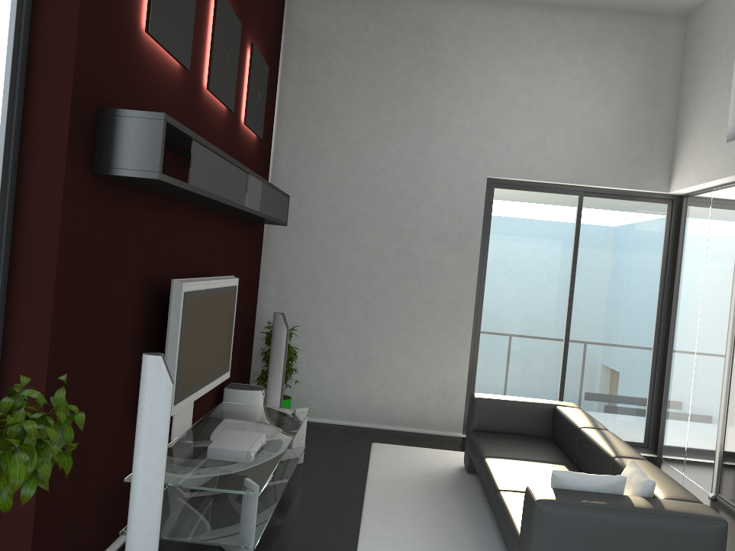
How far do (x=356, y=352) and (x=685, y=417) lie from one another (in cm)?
323

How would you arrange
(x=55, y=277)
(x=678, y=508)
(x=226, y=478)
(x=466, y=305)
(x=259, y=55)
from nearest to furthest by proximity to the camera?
(x=55, y=277) → (x=678, y=508) → (x=226, y=478) → (x=259, y=55) → (x=466, y=305)

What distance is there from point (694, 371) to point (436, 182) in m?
3.06

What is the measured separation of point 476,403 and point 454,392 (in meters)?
1.33

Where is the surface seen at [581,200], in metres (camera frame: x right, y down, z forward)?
(2.22, -0.78, 7.01)

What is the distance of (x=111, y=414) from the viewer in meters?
3.54

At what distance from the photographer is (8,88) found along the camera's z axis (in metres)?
2.72

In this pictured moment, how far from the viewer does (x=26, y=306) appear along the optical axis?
2.83 m

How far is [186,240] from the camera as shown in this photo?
4512 millimetres

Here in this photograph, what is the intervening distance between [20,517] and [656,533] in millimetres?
2813

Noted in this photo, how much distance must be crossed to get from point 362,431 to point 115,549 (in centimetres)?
339

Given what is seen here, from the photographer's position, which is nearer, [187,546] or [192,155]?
[192,155]

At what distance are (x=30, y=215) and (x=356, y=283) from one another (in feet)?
14.5

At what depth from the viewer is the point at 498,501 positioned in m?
4.06

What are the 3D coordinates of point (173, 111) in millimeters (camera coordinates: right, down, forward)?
(-1153, -979, 4031)

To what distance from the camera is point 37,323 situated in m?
2.83

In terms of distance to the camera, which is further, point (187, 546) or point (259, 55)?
point (259, 55)

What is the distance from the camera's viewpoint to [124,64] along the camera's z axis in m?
3.29

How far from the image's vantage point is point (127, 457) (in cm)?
382

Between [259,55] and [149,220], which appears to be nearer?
[149,220]

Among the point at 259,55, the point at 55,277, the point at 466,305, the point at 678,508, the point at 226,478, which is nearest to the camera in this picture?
the point at 55,277

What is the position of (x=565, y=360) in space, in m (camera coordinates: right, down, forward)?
(2.06, 0.89, 7.05)

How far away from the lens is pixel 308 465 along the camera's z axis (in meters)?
5.56
